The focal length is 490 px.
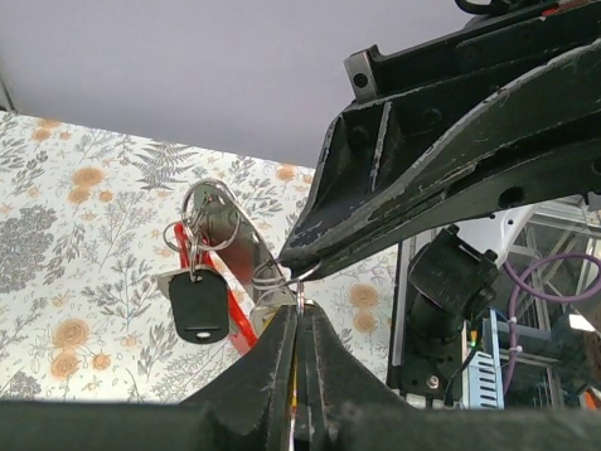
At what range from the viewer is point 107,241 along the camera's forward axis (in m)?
0.67

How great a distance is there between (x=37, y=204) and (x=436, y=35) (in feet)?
2.01

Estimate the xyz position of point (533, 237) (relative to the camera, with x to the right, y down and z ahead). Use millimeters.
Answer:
(359, 19, 748)

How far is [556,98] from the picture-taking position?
0.518ft

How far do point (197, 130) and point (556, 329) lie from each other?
0.64 m

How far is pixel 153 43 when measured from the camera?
772 mm

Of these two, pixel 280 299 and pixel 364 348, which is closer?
pixel 280 299

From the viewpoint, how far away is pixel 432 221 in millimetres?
165

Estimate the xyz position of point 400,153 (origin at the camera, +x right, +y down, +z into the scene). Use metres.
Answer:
(0.037, -0.027, 0.185)

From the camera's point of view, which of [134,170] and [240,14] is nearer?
[240,14]

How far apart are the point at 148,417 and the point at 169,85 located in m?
0.84

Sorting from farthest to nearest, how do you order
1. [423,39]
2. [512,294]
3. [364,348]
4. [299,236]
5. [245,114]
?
[245,114] → [423,39] → [512,294] → [364,348] → [299,236]

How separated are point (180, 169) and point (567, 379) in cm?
61.7

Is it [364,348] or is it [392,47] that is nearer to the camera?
[364,348]

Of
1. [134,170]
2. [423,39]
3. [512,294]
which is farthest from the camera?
[134,170]

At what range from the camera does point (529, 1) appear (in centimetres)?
21.6

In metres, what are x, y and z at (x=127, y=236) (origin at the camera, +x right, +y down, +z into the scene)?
(-0.237, 0.015, 0.675)

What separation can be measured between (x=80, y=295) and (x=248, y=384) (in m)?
0.58

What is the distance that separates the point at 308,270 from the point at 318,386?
0.07m

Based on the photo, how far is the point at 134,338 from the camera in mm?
565

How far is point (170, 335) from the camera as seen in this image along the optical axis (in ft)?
1.87

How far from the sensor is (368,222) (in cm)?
15.6

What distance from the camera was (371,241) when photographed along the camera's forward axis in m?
0.16
